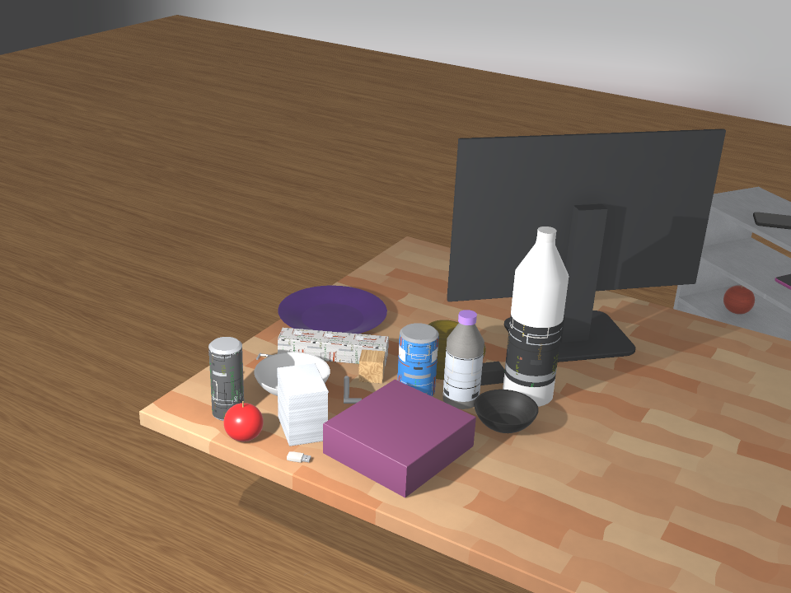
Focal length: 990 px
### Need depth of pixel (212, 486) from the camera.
2.52 metres.

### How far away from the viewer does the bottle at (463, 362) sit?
1.65 metres.

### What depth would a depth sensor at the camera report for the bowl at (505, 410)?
1.68 metres.

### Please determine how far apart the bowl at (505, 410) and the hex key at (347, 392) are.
0.27 metres.

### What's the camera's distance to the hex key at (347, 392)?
1.71 metres.

